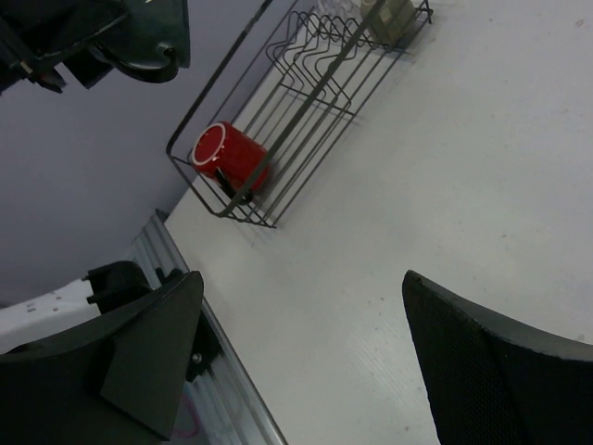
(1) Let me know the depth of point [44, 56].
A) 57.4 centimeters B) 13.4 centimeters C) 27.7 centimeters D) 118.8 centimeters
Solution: C
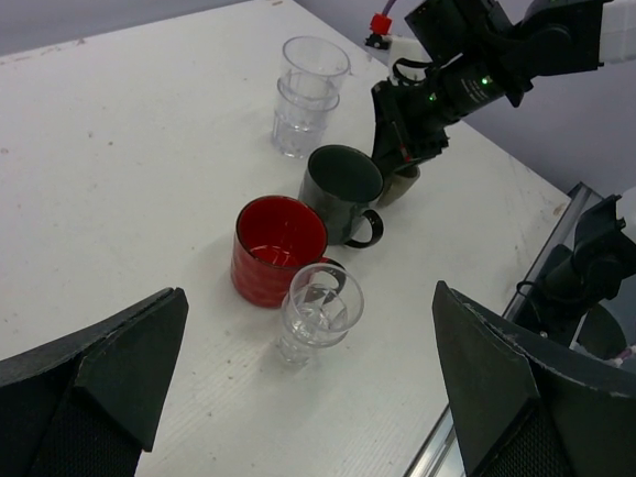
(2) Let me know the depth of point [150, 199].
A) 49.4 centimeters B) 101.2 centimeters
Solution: A
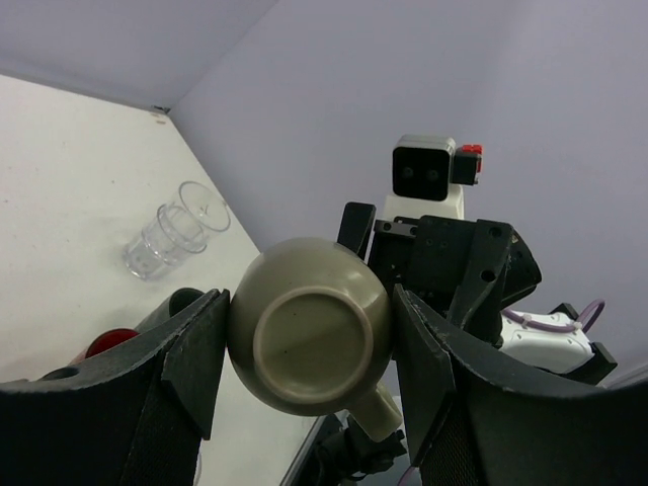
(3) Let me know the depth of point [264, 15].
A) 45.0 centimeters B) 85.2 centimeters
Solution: B
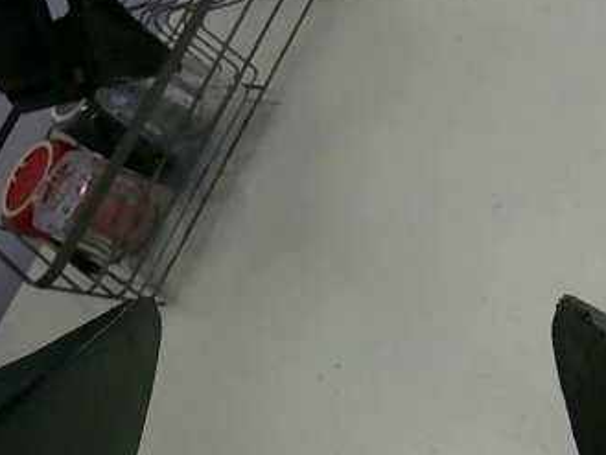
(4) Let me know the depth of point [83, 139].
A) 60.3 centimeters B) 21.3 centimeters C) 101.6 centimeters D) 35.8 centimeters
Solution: A
